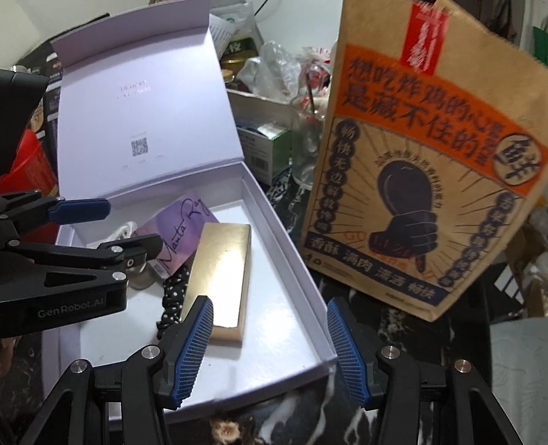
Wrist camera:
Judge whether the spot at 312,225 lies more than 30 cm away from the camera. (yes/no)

No.

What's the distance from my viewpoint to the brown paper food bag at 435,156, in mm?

Approx. 128 mm.

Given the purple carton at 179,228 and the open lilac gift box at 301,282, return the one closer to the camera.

The open lilac gift box.

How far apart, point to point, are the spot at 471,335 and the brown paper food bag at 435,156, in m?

Approx. 0.201 m.

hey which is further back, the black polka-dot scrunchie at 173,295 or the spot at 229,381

The black polka-dot scrunchie at 173,295.

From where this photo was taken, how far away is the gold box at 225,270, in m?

Approx. 0.201 m.

